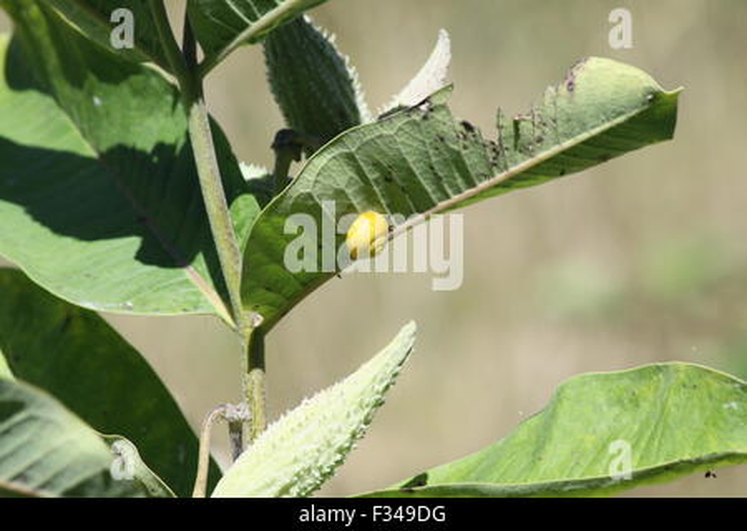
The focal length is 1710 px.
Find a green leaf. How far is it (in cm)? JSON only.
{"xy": [449, 168], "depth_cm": 59.6}
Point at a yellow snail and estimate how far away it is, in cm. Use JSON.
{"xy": [367, 234], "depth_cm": 58.9}
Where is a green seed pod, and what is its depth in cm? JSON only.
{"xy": [316, 432], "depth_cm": 54.9}
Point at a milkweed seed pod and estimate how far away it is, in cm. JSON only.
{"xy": [312, 82], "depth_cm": 65.9}
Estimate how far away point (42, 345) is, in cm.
70.8
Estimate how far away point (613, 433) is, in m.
0.607
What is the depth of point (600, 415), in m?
0.617
